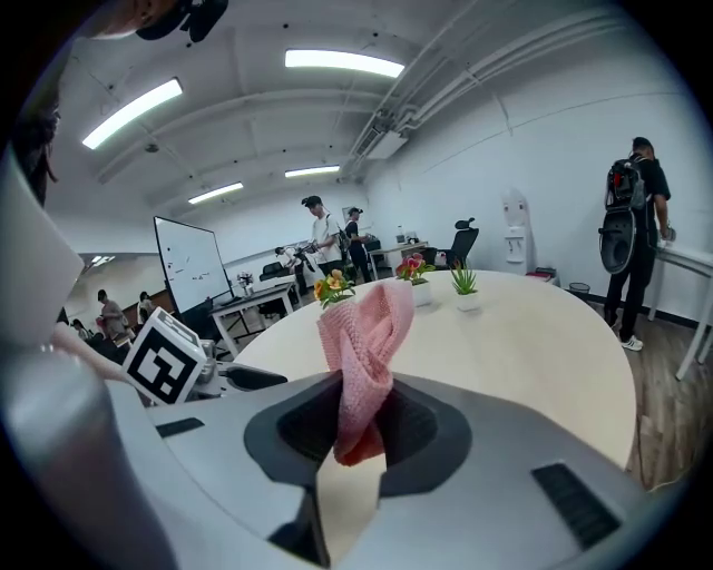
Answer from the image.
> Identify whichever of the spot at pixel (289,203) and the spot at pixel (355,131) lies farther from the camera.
The spot at pixel (289,203).
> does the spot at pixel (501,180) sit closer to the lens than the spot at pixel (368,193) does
Yes.
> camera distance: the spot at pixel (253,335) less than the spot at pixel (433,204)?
Yes.
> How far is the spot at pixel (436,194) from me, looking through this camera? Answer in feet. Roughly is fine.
9 feet.
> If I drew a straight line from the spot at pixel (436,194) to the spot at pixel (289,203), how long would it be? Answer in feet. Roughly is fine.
13 feet.
